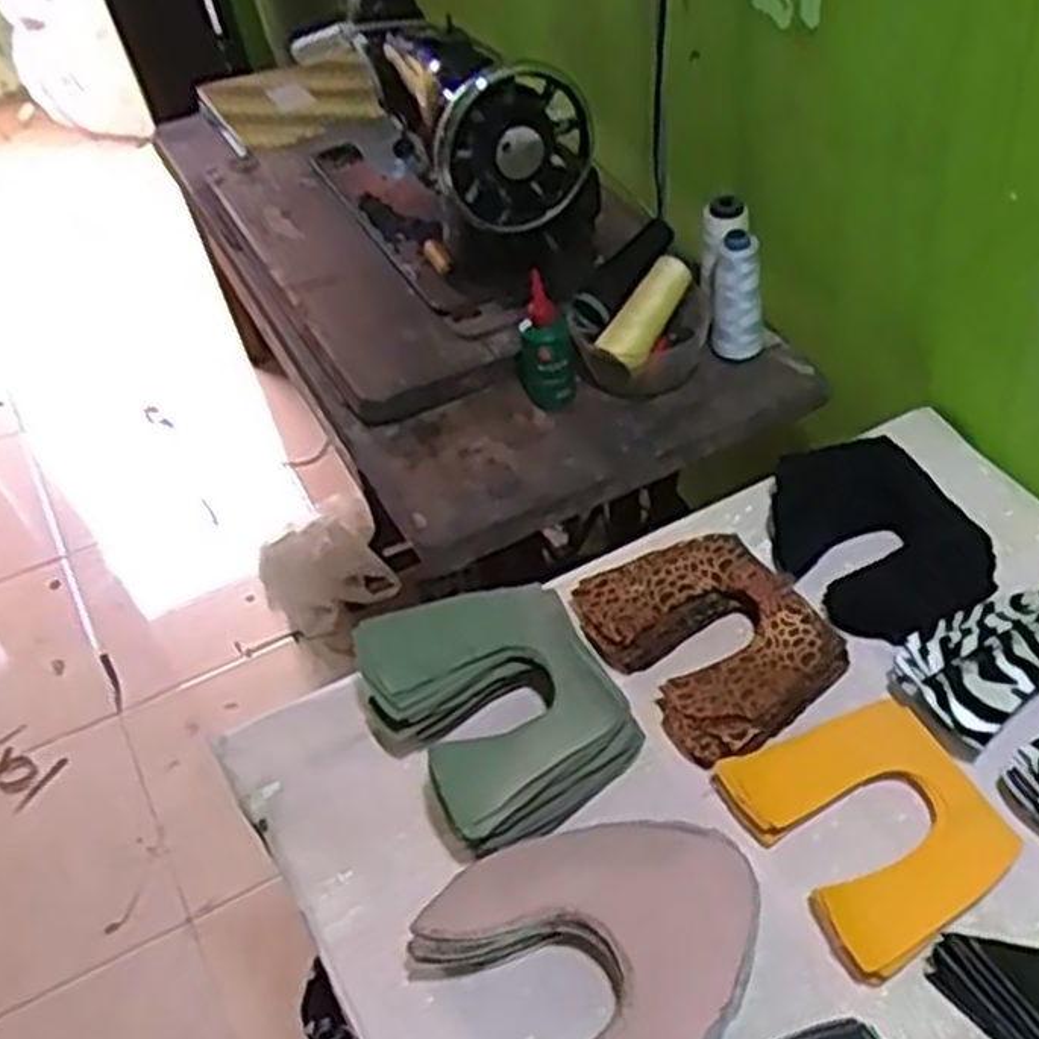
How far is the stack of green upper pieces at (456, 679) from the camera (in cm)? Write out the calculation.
Edge pixels: (410, 607), (555, 829)
Actual size ≈ 16.9 cm
Size in pixels = sqrt((555 - 410)^2 + (829 - 607)^2) = 265 px
Focal length ≈ 1110 px
Distance from the camera = focal length * actual size / size in pixels = 1110 * 16.9 / 265 = 70.8 cm
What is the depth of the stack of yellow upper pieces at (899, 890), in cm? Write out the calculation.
Edge pixels: (722, 760), (893, 975)
Actual size ≈ 16.3 cm
Size in pixels = sqrt((893 - 722)^2 + (975 - 760)^2) = 275 px
Distance from the camera = focal length * actual size / size in pixels = 1110 * 16.3 / 275 = 65.8 cm
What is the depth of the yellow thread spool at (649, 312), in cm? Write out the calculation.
Edge pixels: (686, 264), (613, 359)
Actual size ≈ 10.3 cm
Size in pixels = sqrt((686 - 613)^2 + (359 - 264)^2) = 120 px
Distance from the camera = focal length * actual size / size in pixels = 1110 * 10.3 / 120 = 95.3 cm
